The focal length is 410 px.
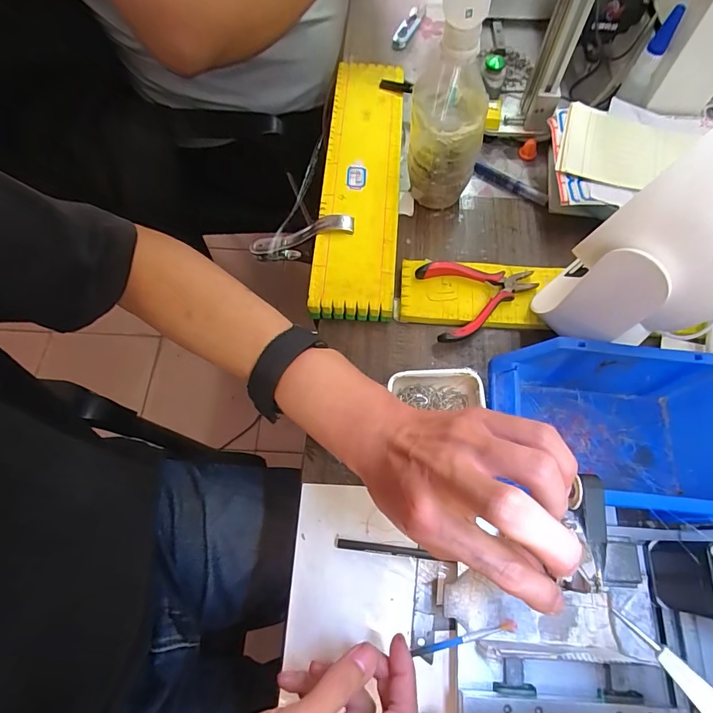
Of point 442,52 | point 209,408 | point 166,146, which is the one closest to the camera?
point 442,52

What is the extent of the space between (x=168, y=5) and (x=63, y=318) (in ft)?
1.09

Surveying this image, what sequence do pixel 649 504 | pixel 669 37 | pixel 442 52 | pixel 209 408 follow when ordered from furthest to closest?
pixel 209 408 → pixel 669 37 → pixel 442 52 → pixel 649 504

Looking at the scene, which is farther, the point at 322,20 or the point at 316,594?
the point at 322,20

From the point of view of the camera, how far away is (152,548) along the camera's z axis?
41.0 cm

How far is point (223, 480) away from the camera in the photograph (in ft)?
1.59

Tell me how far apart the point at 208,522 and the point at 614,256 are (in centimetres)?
43.9

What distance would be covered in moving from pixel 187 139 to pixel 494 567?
737 millimetres

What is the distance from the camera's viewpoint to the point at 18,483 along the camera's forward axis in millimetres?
276

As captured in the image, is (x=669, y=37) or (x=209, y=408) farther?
(x=209, y=408)

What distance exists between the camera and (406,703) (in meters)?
0.22

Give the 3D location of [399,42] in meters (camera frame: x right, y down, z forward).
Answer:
(0.062, -0.434, 0.600)

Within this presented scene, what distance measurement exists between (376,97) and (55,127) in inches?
21.28

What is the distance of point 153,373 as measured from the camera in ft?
3.98

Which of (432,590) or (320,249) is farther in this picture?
(320,249)

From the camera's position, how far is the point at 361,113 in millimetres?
503

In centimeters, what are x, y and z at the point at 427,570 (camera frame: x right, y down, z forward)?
(5.7, 16.9, 31.2)

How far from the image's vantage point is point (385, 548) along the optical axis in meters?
0.32

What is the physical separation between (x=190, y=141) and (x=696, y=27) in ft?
2.11

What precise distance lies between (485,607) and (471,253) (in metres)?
0.33

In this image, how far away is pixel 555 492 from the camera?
6.51 inches

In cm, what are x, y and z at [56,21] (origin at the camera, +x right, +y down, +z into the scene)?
(-39.0, -43.7, 59.8)

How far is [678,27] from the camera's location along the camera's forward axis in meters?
0.39
